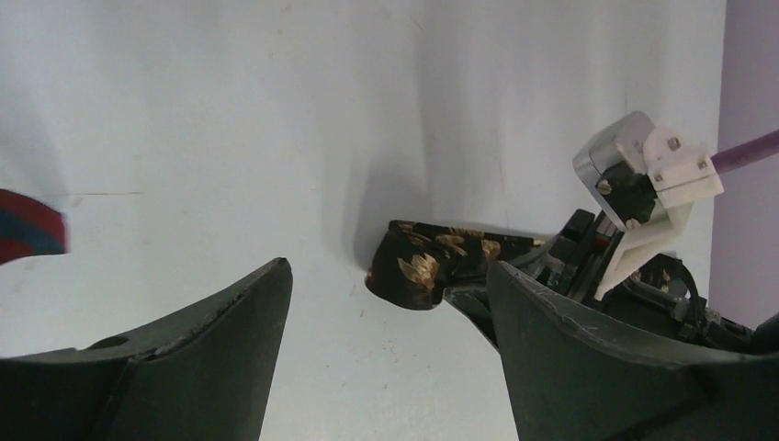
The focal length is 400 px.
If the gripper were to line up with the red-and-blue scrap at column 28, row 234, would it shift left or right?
Left.

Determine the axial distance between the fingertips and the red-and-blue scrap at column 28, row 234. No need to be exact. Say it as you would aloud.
One centimetre.

